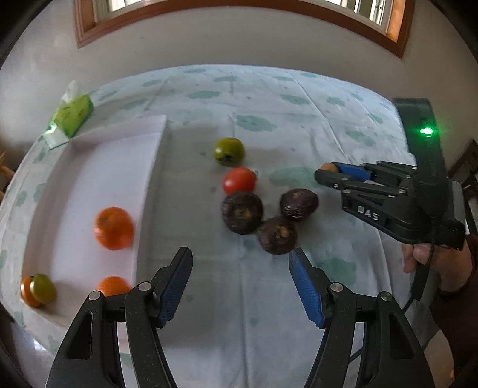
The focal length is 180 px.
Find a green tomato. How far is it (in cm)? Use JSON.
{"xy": [228, 152], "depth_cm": 19.3}
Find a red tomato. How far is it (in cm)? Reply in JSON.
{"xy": [239, 181], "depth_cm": 17.5}
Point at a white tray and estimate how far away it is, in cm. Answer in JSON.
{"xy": [151, 167], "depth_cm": 17.2}
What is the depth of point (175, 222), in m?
0.176
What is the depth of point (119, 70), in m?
0.535
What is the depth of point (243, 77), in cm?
38.0
